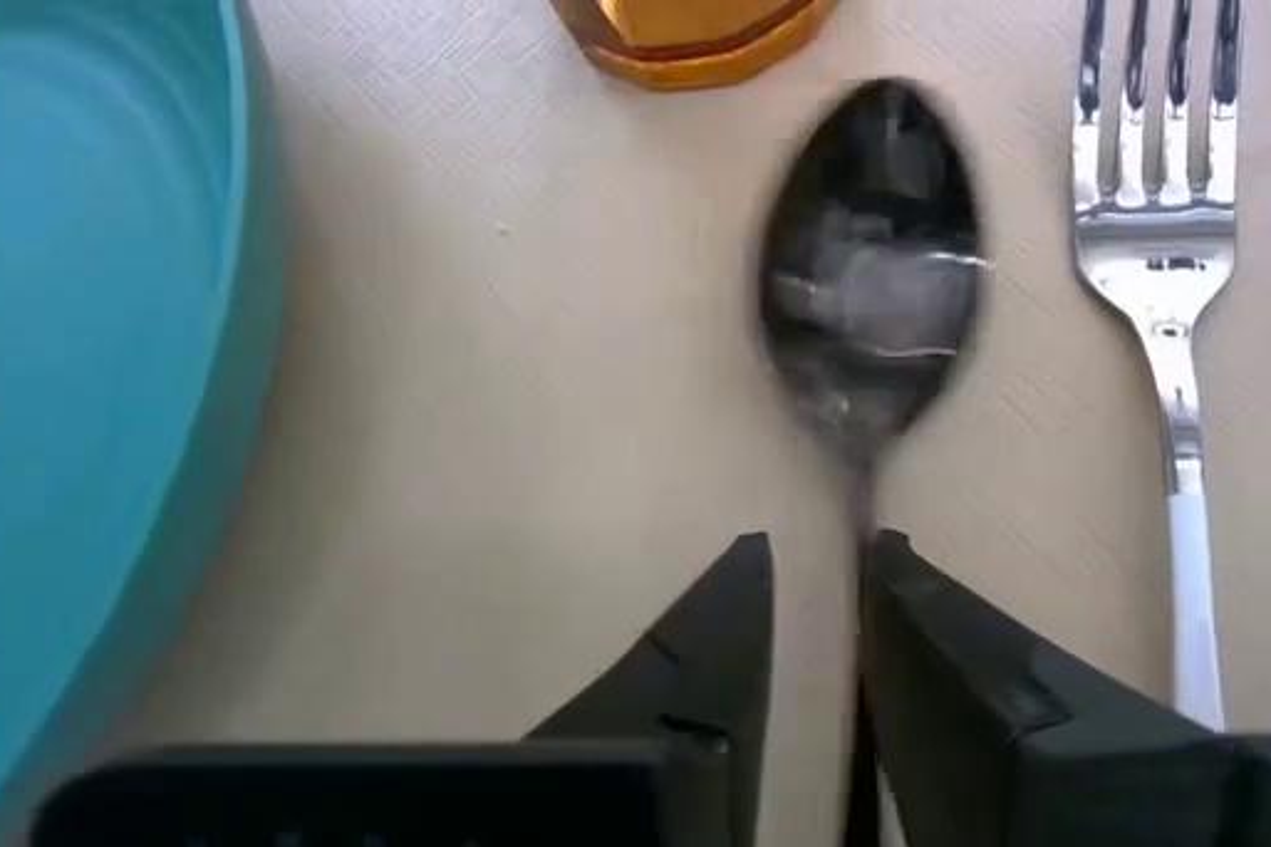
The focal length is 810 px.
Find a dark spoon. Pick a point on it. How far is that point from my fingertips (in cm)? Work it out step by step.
Where the fingertips would meet: at (837, 587), depth: about 10.9 cm
Dark spoon: at (875, 248), depth: about 12.5 cm
Forward = object depth - fingertip depth = 12.5 - 10.9 = 1.6 cm
Right of the fingertips: about 0.8 cm
Down from the fingertips: about -5.0 cm
Total distance = sqrt(forward^2 + right^2 + down^2) = sqrt(1.6^2 + 0.8^2 + (-5.0)^2) = 5.3 cm
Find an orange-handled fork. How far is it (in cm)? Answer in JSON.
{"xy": [1160, 276], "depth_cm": 12.8}
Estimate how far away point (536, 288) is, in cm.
15.1
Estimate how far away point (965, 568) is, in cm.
12.5
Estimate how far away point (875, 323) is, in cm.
12.4
